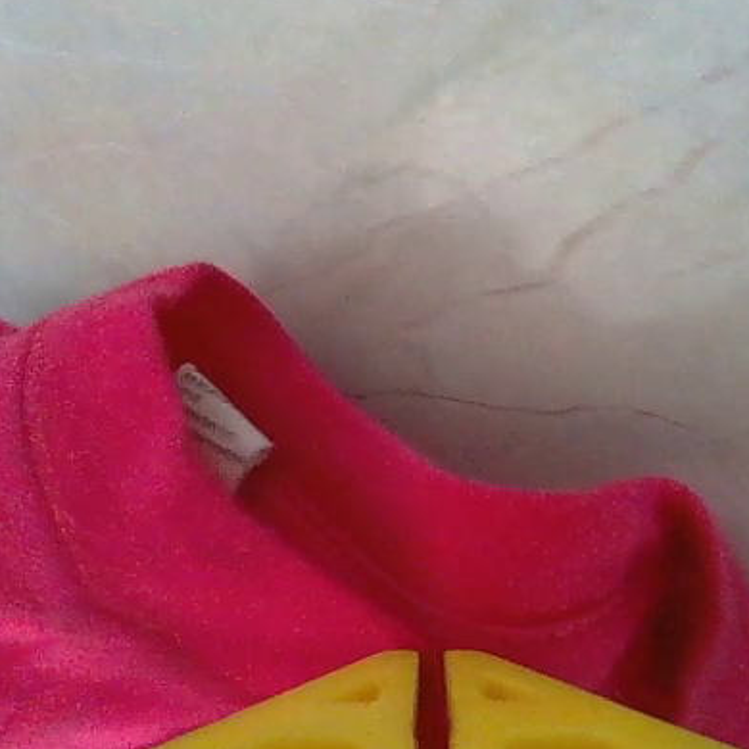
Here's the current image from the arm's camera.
**Suppose a caption reads 'the ribbed neckline at column 446, row 567 appears on the right side of the small white tag at column 223, row 423'. Is the caption correct?**
yes

**In the camera's view, should the gripper head right or left to get from the small white tag at column 223, row 423 to the ribbed neckline at column 446, row 567?**
right

